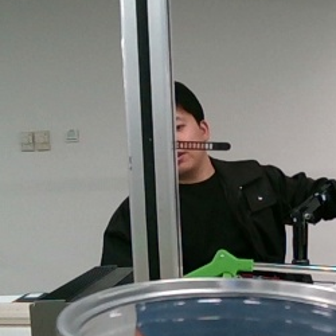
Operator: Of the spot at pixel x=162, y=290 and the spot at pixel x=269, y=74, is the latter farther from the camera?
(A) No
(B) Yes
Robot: B
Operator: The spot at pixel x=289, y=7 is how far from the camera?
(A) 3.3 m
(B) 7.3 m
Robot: A
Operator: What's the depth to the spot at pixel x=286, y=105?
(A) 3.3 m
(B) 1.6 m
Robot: A
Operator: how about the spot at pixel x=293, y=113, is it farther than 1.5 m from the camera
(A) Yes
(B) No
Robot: A
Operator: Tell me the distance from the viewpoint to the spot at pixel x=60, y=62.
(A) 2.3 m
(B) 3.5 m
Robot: B
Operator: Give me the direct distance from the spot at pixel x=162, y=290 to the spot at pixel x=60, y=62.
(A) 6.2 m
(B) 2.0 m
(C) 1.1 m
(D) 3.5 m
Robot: D
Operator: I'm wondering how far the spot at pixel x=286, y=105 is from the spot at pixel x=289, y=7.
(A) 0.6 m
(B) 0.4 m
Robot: A
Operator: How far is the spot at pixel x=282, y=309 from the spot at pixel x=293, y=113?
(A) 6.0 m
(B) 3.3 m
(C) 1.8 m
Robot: B
